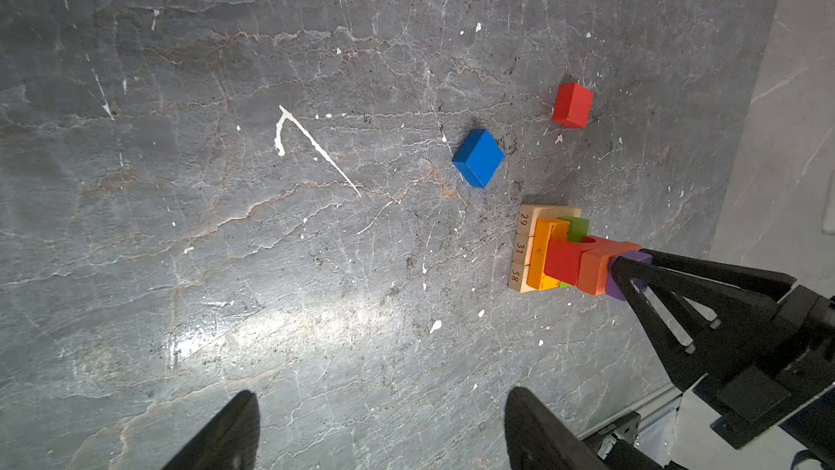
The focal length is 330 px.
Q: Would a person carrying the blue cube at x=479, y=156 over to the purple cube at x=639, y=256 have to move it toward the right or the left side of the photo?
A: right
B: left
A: A
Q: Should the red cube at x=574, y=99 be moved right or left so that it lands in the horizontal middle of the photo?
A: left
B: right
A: A
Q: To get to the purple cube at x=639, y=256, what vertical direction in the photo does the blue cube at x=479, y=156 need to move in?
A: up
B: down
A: B
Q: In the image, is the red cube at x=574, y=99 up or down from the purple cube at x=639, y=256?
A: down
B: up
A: B
